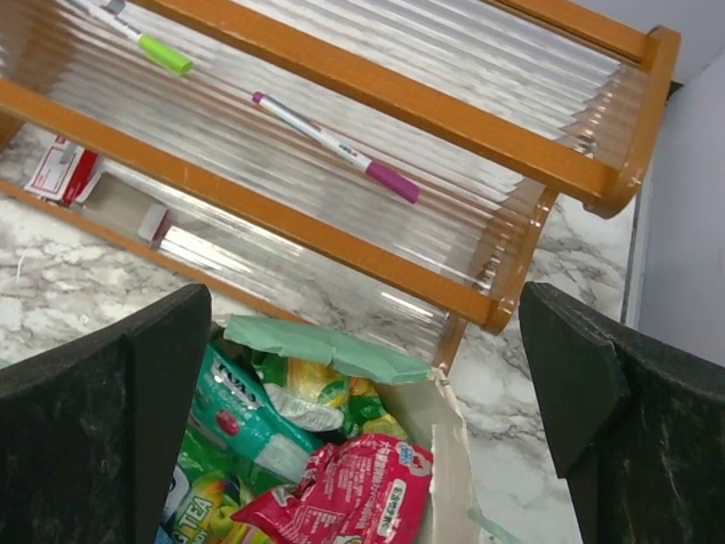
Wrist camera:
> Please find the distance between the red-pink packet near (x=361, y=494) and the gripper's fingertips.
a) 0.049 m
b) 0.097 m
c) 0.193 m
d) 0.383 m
c
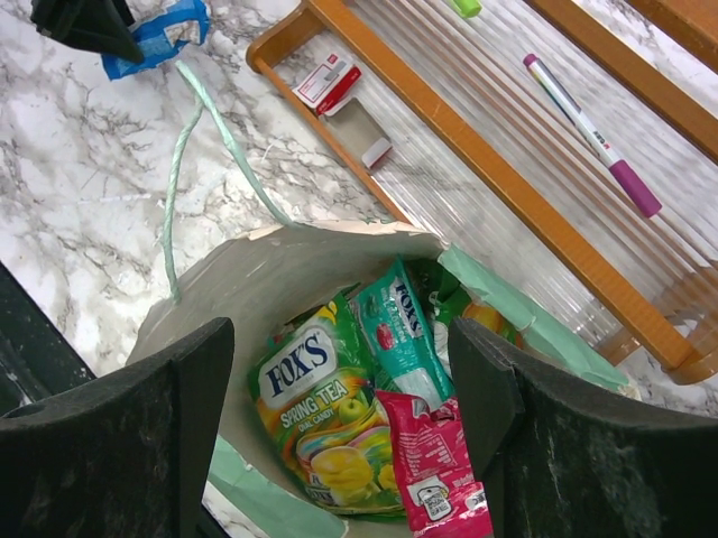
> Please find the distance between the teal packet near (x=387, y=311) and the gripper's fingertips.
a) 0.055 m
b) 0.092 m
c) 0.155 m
c
